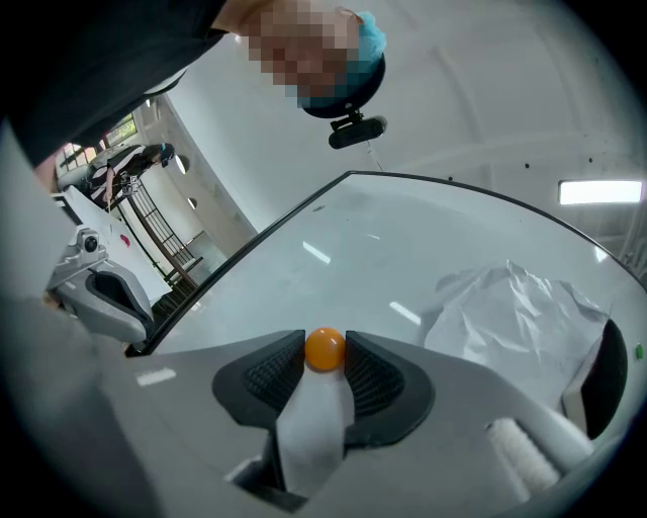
<question>For this image, determine the depth of point (258, 324).</question>
<answer>approx. 0.13m</answer>
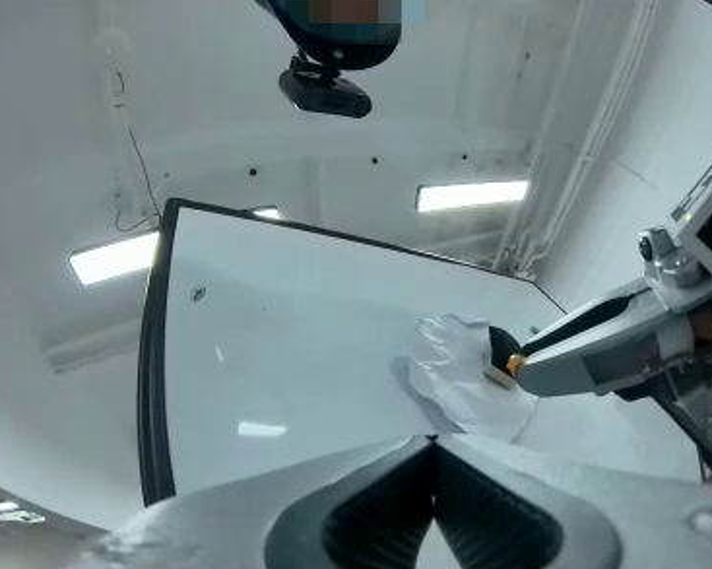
<question>For this image, determine the depth of point (171, 123).</question>
<answer>approx. 1.86m</answer>
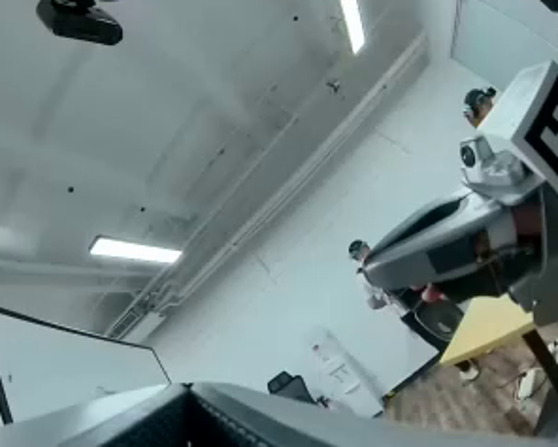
<question>For this image, determine the depth of point (48, 148).</question>
<answer>approx. 1.98m</answer>
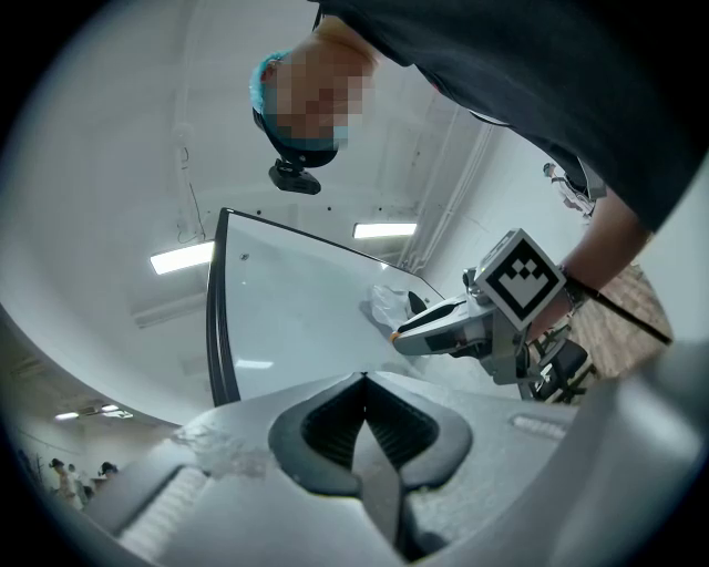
<question>For this image, determine the depth of point (443, 255).</question>
<answer>approx. 3.51m</answer>
